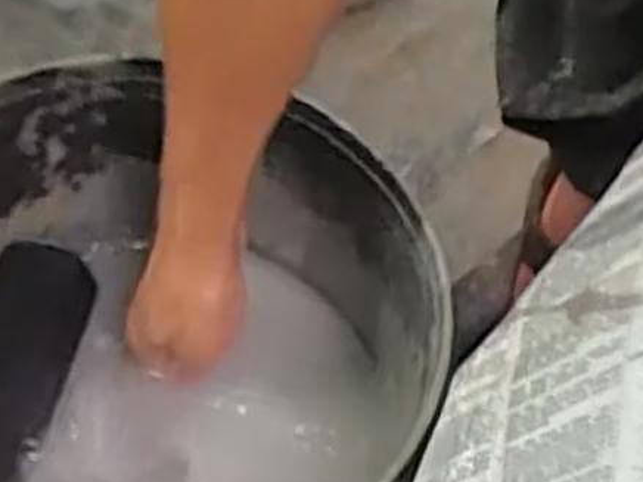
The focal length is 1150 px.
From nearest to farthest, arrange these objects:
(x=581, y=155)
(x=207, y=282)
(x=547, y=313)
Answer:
(x=547, y=313) → (x=207, y=282) → (x=581, y=155)

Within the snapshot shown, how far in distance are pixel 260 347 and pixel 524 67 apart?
285mm

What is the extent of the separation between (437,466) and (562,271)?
93mm

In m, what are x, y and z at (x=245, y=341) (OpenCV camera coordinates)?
(-0.045, 0.060, 0.690)

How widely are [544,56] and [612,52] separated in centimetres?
6.3

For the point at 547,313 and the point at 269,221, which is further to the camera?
the point at 269,221

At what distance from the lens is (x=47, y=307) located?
27.66 inches

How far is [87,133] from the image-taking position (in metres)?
0.68

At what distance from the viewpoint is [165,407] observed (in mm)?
689

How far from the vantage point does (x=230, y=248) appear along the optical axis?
24.58 inches

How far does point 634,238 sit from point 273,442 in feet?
1.16

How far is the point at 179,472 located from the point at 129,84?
8.73 inches

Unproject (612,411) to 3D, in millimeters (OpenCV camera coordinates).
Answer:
(88, 51, 338)

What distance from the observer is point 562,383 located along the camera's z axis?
1.226 ft

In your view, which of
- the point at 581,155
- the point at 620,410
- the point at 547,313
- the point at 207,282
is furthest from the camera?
the point at 581,155

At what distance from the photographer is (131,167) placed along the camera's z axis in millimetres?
694

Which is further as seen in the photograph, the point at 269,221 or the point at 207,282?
the point at 269,221

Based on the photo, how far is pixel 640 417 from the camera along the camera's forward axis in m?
0.32

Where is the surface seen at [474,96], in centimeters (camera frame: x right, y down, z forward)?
(19.7, -18.6, 148.3)

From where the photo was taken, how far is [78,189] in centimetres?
70.4

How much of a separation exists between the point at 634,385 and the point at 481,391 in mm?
98

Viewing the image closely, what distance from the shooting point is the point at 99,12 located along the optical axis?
1.44 m

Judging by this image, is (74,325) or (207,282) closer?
(207,282)
